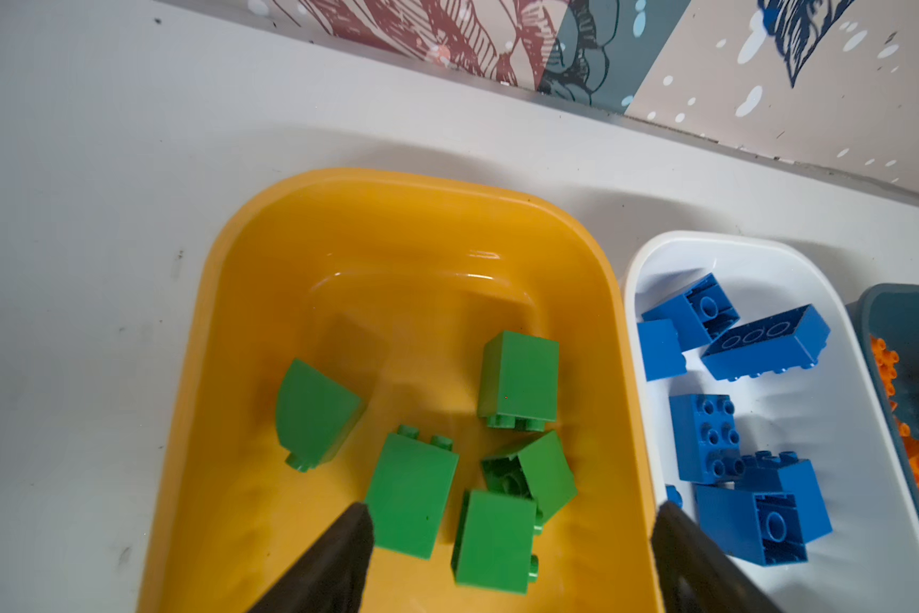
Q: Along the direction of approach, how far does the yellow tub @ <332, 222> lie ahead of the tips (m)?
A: 0.099 metres.
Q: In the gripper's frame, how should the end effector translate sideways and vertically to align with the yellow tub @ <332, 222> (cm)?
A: Go 7.7 centimetres left and 5.0 centimetres up.
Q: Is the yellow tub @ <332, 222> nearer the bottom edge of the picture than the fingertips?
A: No.
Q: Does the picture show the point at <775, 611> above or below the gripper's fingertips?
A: In the picture, the point at <775, 611> is below the gripper's fingertips.
